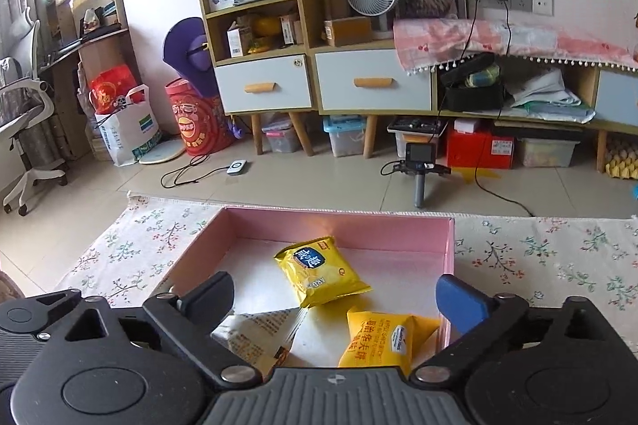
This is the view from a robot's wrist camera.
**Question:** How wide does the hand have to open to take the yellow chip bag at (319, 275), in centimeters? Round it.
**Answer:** I'd put it at 5 cm.

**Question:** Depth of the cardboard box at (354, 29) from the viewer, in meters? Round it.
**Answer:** Maybe 0.95 m.

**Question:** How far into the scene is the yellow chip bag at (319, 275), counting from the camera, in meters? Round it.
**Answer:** I'd estimate 0.29 m.

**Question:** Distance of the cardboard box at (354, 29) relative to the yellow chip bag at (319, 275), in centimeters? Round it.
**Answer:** Looks like 90 cm.

